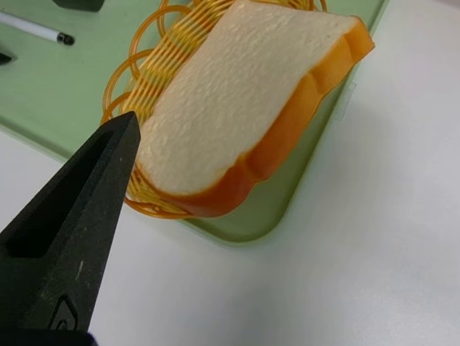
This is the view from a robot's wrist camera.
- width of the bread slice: 13.0 centimetres.
